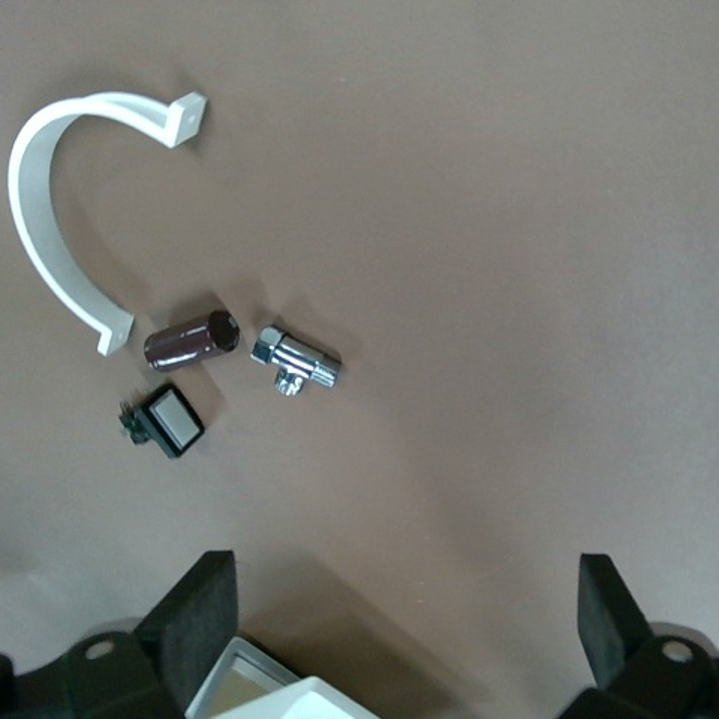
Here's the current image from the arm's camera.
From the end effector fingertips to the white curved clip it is 28.5 centimeters.
